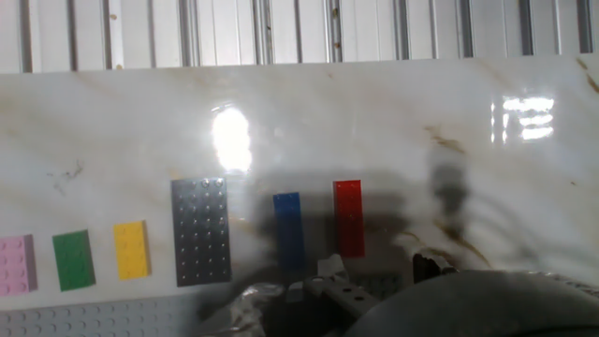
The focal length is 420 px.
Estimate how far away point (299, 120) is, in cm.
27.0
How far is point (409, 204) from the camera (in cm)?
27.9
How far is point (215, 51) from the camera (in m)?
0.266
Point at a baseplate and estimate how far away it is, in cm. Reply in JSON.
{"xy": [200, 220], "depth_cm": 25.8}
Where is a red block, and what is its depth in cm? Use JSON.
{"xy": [348, 188], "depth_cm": 27.2}
